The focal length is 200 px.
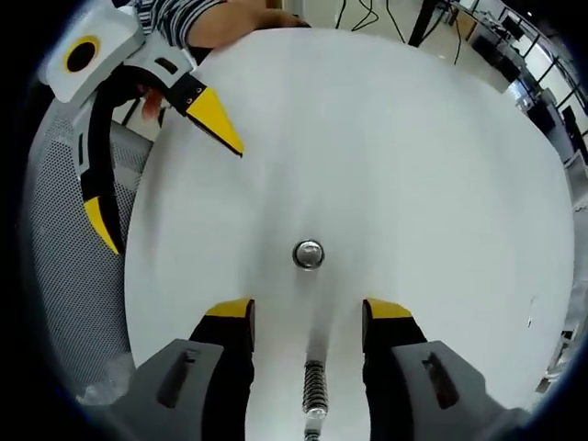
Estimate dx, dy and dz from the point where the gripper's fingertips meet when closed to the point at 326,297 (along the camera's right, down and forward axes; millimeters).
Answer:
(14, -3, 10)

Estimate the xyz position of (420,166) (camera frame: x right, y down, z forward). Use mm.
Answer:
(113, -48, 157)

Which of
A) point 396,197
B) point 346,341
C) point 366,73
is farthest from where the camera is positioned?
point 366,73

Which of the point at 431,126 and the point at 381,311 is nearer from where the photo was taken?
the point at 381,311

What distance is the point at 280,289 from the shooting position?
13.8 centimetres

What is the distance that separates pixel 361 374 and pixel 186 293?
0.537 feet

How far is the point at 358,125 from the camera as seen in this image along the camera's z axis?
0.550ft

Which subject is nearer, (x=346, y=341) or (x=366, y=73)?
(x=346, y=341)

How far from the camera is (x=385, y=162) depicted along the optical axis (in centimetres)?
15.8

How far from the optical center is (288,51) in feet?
0.67

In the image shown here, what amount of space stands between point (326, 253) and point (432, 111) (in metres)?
0.21

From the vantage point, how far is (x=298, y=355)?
0.409ft

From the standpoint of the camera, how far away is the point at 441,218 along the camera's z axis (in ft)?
0.48

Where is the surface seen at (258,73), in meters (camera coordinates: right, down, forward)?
(-0.054, -0.182, 0.192)

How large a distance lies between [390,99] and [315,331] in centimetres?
24.3

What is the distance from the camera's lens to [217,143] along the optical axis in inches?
6.63

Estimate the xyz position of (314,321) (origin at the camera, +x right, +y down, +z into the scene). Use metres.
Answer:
(0.010, 0.078, 0.131)

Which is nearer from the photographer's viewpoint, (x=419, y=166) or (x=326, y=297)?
(x=326, y=297)

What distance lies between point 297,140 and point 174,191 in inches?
5.04

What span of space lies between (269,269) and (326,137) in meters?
0.12

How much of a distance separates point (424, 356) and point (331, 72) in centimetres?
27.0

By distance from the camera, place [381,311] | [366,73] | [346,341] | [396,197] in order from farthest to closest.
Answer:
1. [366,73]
2. [396,197]
3. [346,341]
4. [381,311]

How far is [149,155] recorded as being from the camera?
17.3cm

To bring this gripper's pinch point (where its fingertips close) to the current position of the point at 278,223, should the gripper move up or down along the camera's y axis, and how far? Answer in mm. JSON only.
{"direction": "up", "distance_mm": 57}

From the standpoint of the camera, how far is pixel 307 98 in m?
0.18

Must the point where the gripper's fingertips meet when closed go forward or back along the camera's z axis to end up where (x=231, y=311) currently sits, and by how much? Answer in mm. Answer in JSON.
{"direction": "back", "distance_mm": 36}

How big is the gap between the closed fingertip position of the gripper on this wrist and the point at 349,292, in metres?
0.03
